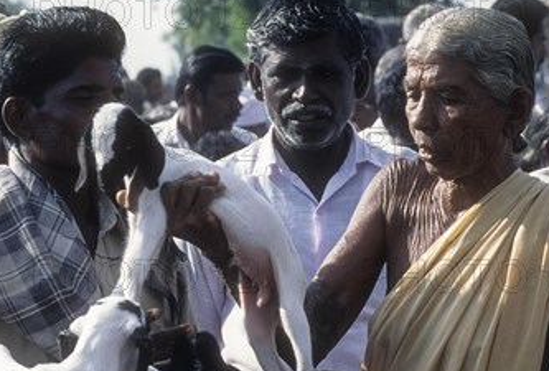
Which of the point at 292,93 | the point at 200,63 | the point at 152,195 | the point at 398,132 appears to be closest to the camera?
the point at 152,195

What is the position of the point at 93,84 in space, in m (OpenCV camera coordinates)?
(-0.38, -0.21, 3.02)

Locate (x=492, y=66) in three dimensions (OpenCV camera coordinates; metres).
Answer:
(0.44, -0.24, 2.98)

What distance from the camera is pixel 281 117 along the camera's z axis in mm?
3908

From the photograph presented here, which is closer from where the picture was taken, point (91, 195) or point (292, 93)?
point (91, 195)

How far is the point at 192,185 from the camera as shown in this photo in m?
2.78

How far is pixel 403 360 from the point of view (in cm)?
301

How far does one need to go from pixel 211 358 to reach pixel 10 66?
84 centimetres

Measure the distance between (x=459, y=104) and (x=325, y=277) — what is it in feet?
1.64

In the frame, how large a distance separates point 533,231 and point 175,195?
74cm

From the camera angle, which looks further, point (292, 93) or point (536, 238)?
point (292, 93)

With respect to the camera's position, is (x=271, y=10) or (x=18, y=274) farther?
(x=271, y=10)

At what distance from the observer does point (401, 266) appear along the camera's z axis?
10.5ft

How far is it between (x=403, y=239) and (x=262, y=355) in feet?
1.48

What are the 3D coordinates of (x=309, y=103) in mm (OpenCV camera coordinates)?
(91, -217, 3872)

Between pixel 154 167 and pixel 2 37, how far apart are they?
602 millimetres

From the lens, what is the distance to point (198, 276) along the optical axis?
3533 millimetres

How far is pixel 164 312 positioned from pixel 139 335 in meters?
0.43

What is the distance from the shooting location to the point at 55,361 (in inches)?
113

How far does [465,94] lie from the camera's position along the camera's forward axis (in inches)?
118

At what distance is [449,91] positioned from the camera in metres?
2.99

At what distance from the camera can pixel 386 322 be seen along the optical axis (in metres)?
3.06

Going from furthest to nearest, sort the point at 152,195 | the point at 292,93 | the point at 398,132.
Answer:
1. the point at 398,132
2. the point at 292,93
3. the point at 152,195
